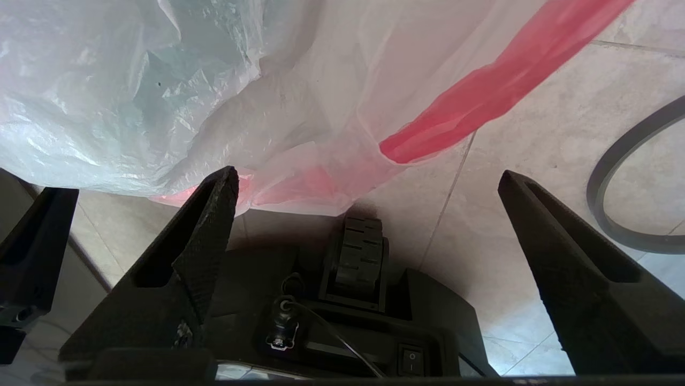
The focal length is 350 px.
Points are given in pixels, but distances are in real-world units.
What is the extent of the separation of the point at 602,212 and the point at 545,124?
0.169m

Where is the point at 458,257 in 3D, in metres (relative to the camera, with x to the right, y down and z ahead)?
(0.191, 0.106, 0.578)

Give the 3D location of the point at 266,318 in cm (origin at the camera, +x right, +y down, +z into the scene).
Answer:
(-8.8, 14.0, 38.9)

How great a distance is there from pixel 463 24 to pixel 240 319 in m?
0.393

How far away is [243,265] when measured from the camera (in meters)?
0.521

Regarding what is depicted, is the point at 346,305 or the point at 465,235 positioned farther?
the point at 465,235

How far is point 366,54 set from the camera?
0.358 meters

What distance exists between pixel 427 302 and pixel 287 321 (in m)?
0.221

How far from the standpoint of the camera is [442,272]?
60.5cm

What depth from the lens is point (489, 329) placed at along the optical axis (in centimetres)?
70.3

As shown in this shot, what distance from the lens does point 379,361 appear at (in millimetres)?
371

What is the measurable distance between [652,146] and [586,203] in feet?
0.338

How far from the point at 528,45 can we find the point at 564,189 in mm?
220

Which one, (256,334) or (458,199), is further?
(458,199)

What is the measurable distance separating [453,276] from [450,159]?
0.250 m

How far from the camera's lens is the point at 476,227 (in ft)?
1.744

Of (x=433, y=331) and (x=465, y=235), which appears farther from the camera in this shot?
(x=465, y=235)

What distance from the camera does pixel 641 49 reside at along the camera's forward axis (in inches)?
13.45

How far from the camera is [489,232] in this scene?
0.535 m

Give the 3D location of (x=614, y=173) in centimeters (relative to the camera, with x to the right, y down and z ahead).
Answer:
(34.5, -2.6, 43.7)

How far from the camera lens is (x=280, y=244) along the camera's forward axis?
22.69 inches
